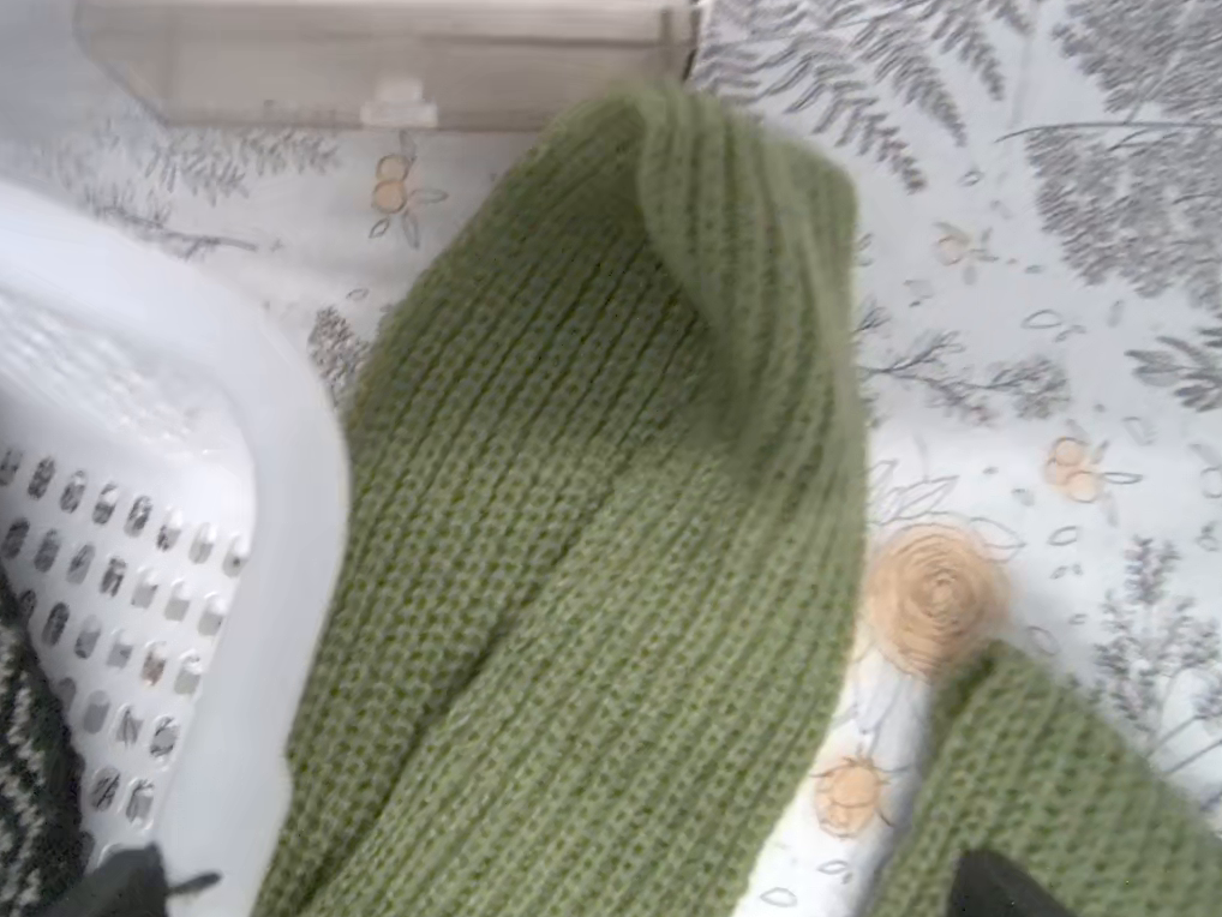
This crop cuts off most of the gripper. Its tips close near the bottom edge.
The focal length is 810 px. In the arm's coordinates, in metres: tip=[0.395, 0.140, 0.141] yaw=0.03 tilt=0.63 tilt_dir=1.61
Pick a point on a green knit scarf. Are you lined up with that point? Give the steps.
Green knit scarf: pixel (570, 693)
Going straight down, the gripper lands at: (561, 718)
Gap right in the picture ≈ 0.002 m
Gap up in the picture ≈ 0.006 m
Picture right, in the arm's axes = (cos(yaw), sin(yaw)) = (cos(0.03), sin(0.03)) = (1.000, 0.030)
Picture up, in the arm's axes = (-sin(yaw), cos(yaw)) = (-0.030, 1.000)
Move = gap right * picture right + gap up * picture up = 0.002 * (1.000, 0.030) + 0.006 * (-0.030, 1.000) = (0.002, 0.006) m
New position = tip + move = (0.395, 0.140) + (0.002, 0.006) = (0.397, 0.146) m
Length of the move = sqrt(0.002^2 + 0.006^2) = 0.006 m
Lined up (within 0.02 m)? 0.006 < 0.02, so yes
